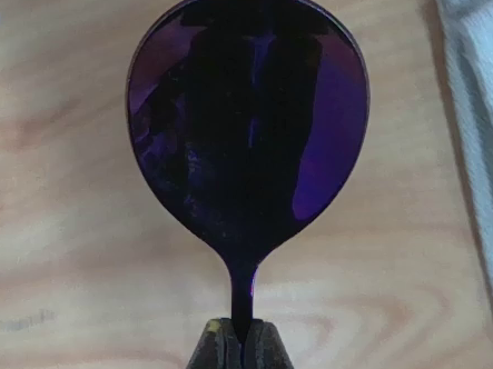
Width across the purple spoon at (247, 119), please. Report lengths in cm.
4.0 cm
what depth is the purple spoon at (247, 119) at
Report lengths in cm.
11.8 cm
